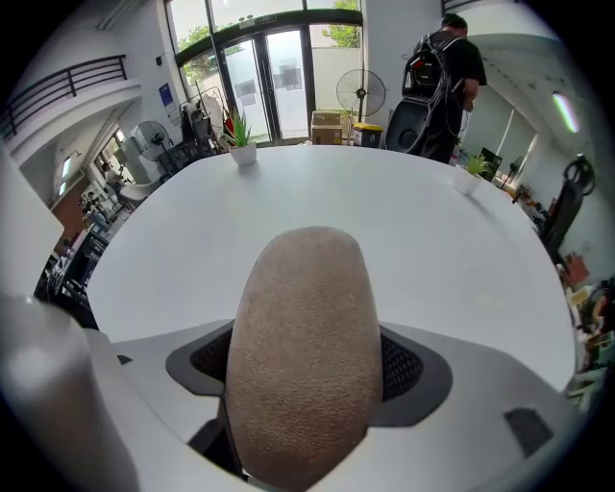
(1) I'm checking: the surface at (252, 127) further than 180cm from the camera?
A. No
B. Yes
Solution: B
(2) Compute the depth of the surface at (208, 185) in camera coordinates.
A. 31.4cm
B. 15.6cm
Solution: A
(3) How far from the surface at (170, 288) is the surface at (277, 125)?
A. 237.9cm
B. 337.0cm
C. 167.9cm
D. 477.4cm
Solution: B
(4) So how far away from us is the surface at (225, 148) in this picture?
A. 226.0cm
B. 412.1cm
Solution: A
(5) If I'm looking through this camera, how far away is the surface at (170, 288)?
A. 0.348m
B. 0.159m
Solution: B
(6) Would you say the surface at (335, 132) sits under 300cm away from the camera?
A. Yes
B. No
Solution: A
